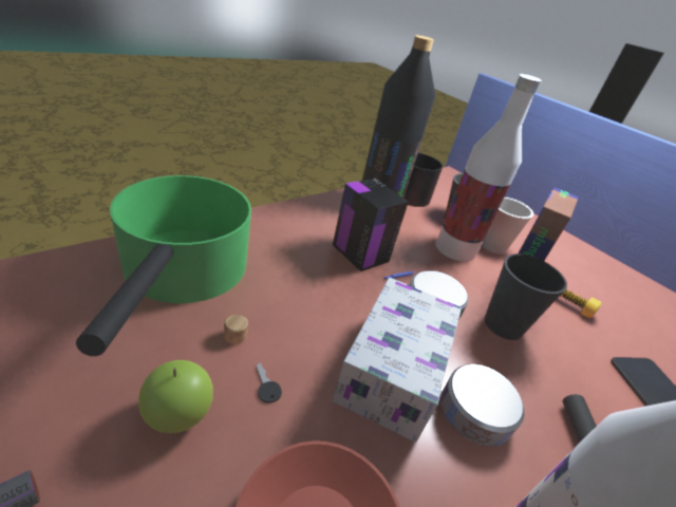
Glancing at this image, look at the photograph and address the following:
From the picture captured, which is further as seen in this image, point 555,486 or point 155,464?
point 155,464

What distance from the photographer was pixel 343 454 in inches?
14.72

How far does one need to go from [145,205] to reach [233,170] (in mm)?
2021

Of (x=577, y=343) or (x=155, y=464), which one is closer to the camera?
(x=155, y=464)

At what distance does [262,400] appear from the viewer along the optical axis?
426 mm

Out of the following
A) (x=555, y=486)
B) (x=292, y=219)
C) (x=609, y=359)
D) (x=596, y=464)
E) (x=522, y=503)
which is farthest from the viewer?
(x=292, y=219)

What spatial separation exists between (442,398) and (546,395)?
0.15 m

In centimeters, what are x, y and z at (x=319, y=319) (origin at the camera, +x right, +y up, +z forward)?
(-2.5, -8.8, 53.6)

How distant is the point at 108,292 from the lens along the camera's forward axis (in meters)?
0.51

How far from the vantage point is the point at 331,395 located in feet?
1.47

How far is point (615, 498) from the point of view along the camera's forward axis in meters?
0.22

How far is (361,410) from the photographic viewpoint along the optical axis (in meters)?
0.43

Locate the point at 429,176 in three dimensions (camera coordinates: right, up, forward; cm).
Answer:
(18.3, 15.4, 80.9)

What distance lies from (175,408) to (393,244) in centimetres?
40.2

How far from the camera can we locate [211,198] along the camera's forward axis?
606 mm

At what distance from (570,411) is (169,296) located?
50.0 centimetres

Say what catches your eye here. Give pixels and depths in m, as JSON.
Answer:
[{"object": "key", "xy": [267, 388], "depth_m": 0.436}, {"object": "mug", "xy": [423, 181], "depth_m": 0.813}, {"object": "pot", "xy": [188, 264], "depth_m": 0.479}, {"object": "cup", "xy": [507, 225], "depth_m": 0.712}]

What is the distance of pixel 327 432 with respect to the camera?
411 mm
